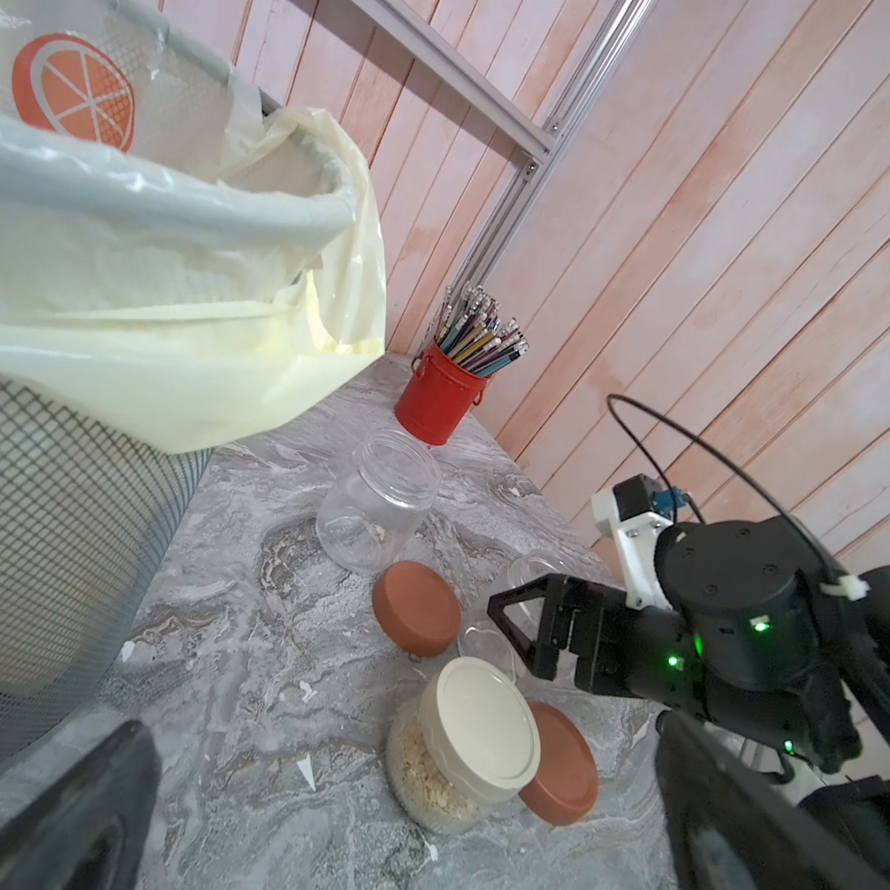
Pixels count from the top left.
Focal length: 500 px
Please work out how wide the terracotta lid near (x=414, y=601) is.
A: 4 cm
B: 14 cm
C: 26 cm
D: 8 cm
D

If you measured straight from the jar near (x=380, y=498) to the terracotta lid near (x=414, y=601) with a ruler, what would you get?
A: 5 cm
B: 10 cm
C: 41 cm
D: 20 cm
B

